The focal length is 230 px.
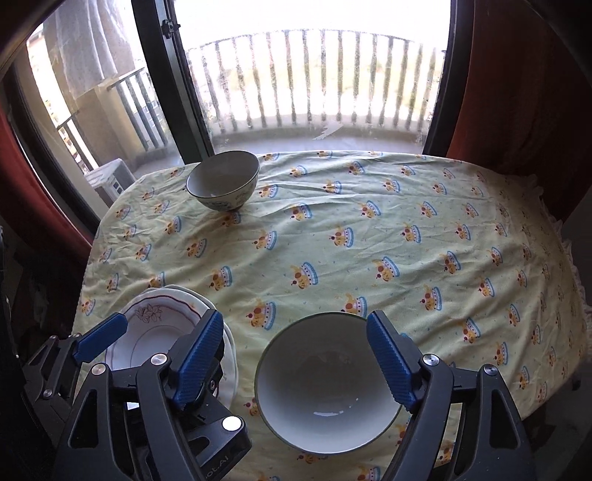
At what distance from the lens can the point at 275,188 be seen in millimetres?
411

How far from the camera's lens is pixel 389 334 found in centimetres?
9.1

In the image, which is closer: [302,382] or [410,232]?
[302,382]

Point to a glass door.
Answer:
(315, 74)

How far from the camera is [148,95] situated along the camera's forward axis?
1.47m

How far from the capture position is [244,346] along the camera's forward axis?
26.1 centimetres

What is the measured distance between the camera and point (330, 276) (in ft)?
1.01

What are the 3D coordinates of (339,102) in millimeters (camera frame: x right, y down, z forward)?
(130, -437, 545)

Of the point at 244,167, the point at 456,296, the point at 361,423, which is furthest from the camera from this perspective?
the point at 244,167

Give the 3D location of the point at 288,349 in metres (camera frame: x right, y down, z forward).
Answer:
(-0.005, 0.083, 0.186)

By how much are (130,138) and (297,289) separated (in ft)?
8.78

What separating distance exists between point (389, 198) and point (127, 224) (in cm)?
53.8

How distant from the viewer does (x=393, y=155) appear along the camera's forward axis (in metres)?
0.45

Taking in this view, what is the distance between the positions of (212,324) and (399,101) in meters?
0.73

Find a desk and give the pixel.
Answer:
(370, 236)

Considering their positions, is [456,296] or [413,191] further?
[413,191]

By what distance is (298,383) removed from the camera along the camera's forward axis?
182 millimetres

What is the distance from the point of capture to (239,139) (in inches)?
25.78

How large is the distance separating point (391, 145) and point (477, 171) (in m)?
0.30
